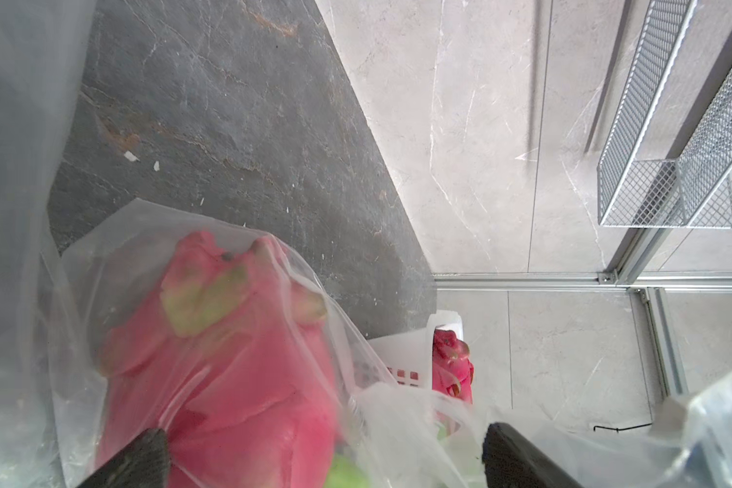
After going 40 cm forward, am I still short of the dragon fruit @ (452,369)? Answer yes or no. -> No
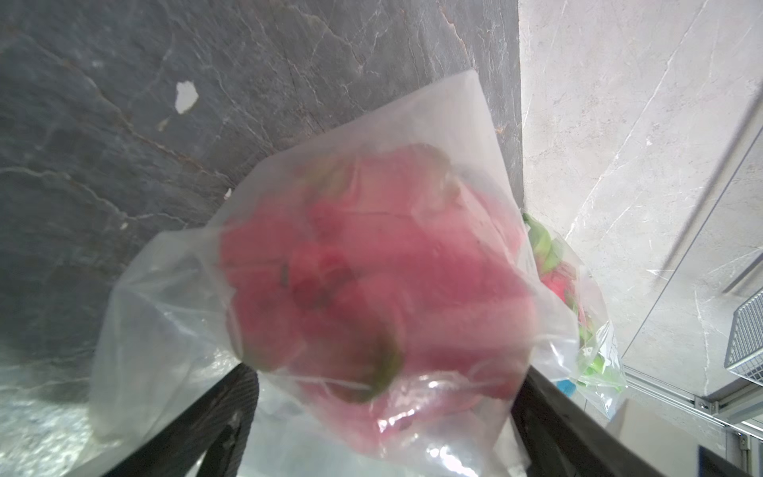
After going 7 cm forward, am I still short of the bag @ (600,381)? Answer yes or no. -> Yes
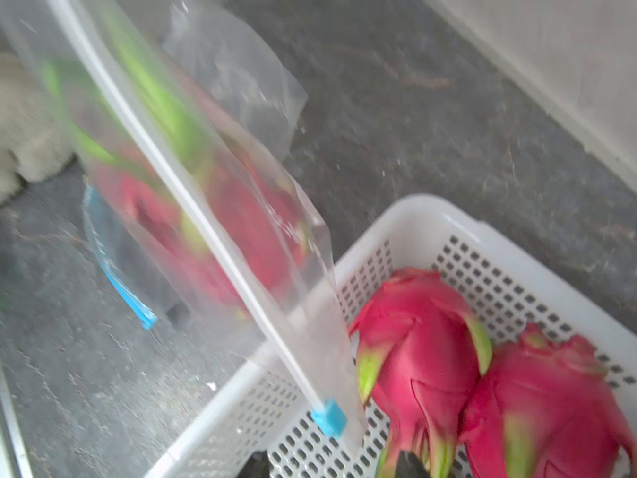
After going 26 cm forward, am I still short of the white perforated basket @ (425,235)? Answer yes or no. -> No
